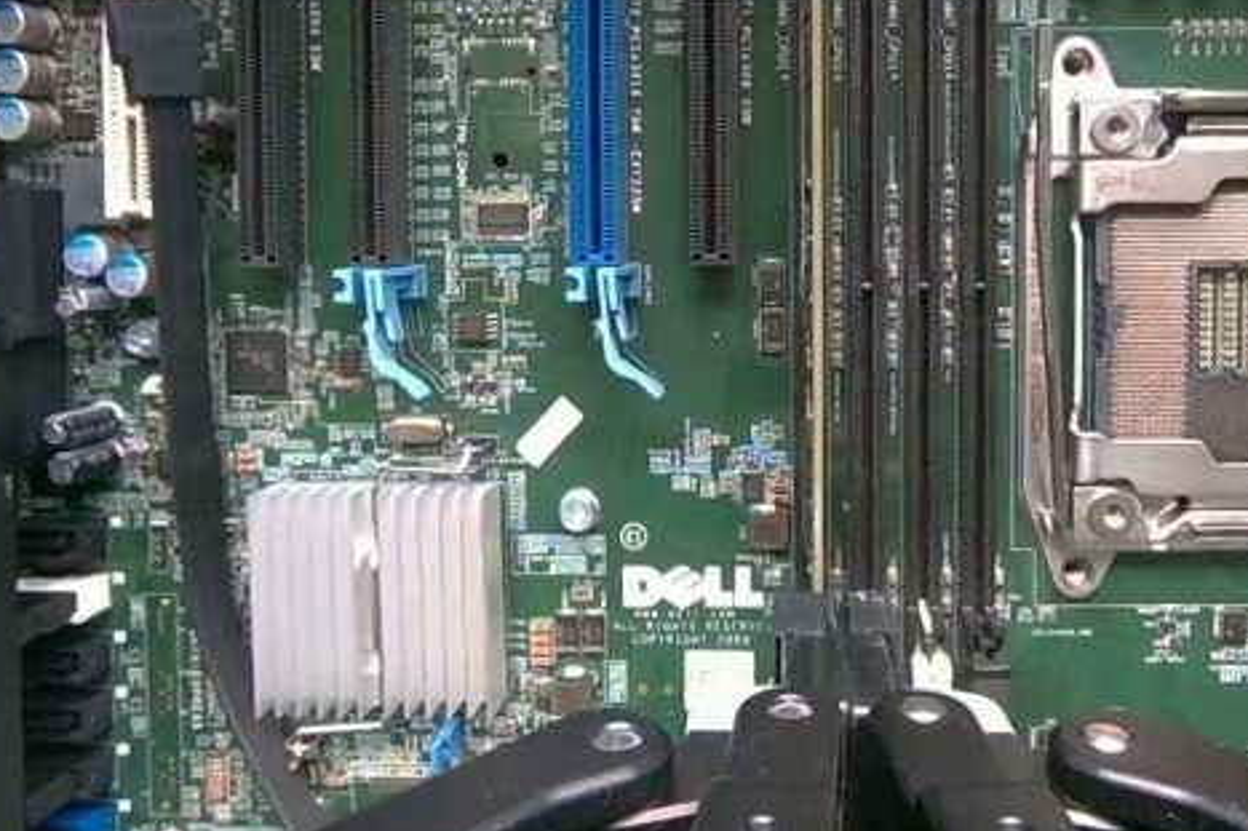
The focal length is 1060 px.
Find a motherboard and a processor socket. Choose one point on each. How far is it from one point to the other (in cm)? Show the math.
Motherboard: pixel (813, 132), depth ≈ 18.8 cm
Processor socket: pixel (1235, 244), depth ≈ 19.1 cm
Gap across the image ≈ 8.0 cm
Depth gap = 19.1 - 18.8 = 0.3 cm
Distance = √(gap across the image² + depth gap²) = √(8.0² + 0.3²) = 8.0 cm
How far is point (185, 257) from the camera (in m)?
0.187
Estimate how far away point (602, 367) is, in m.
0.197
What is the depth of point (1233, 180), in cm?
19.0
